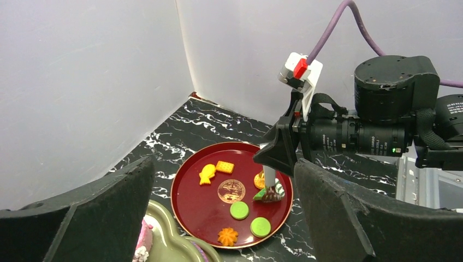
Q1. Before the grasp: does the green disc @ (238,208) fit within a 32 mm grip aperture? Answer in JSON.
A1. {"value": false}

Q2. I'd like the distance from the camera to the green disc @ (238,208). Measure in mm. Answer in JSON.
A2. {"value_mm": 563}

